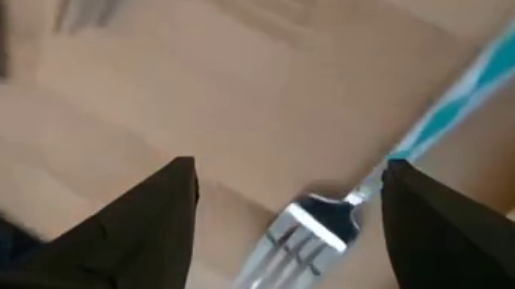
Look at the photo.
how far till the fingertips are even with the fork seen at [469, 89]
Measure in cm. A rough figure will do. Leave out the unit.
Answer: 4
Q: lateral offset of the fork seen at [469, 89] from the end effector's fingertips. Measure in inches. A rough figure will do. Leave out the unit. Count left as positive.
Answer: -2
